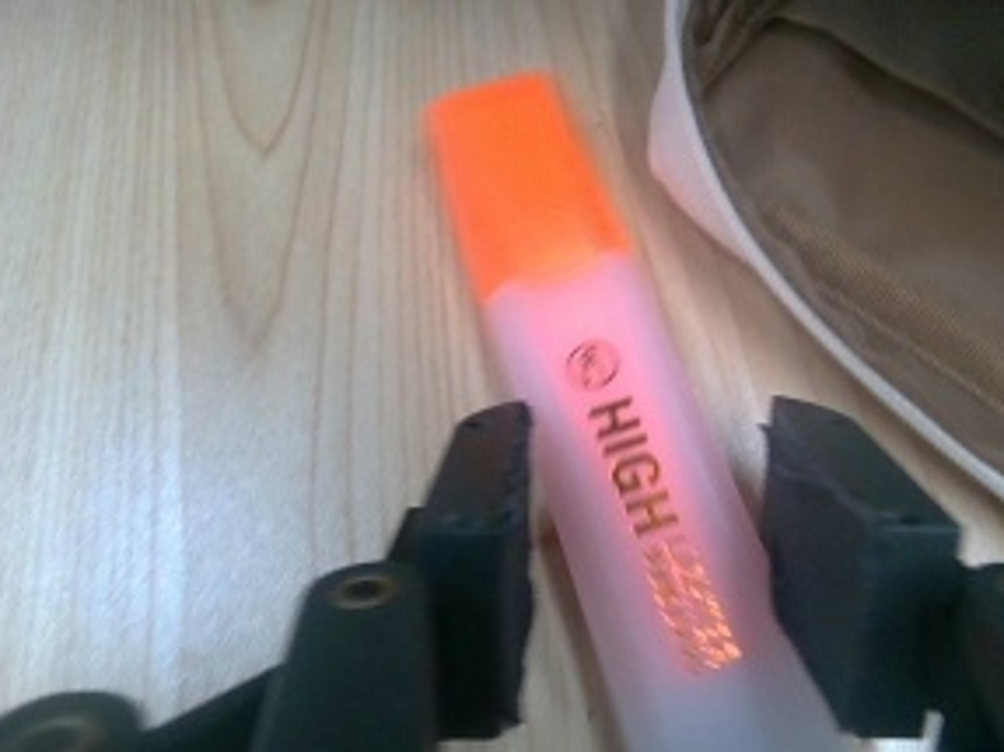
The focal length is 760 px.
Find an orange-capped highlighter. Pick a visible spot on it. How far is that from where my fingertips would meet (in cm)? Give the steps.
Where the fingertips would meet: at (642, 477), depth: about 11.2 cm
Orange-capped highlighter: at (722, 711), depth: about 7.8 cm
Forward = object depth - fingertip depth = 7.8 - 11.2 = -3.4 cm
Right of the fingertips: about 0.5 cm
Down from the fingertips: about 2.1 cm
Total distance = sqrt(forward^2 + right^2 + down^2) = sqrt((-3.4)^2 + 0.5^2 + 2.1^2) = 4.0 cm
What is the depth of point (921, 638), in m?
0.069
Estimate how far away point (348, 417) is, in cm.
11.6
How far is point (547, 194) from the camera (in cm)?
10.9
